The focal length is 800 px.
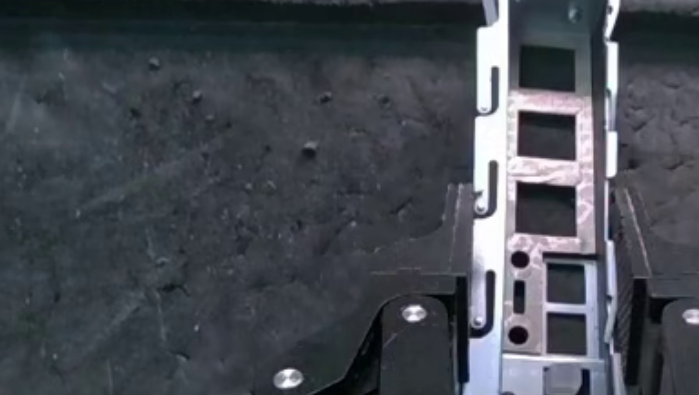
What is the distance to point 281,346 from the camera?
0.560 feet

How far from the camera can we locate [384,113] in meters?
0.20

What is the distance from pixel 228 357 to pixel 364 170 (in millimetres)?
53

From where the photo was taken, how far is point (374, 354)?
11.5 centimetres

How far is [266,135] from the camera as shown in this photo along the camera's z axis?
197mm

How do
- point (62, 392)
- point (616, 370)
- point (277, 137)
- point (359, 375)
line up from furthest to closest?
point (277, 137), point (62, 392), point (616, 370), point (359, 375)

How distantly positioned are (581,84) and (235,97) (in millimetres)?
84

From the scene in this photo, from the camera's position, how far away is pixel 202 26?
213 millimetres

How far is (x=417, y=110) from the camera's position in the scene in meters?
0.20

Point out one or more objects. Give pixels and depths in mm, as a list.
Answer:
- black container [53,219]: 187 mm

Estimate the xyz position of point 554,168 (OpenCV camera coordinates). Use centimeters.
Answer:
(4.5, -0.6, 16.9)

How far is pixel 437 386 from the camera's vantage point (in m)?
0.10

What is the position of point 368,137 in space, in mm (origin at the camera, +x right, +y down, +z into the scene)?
(5, -15, 196)

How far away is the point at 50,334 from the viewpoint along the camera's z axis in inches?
6.86

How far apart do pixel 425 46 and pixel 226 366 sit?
0.10 meters

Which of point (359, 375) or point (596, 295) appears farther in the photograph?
point (596, 295)

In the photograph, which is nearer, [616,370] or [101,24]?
[616,370]
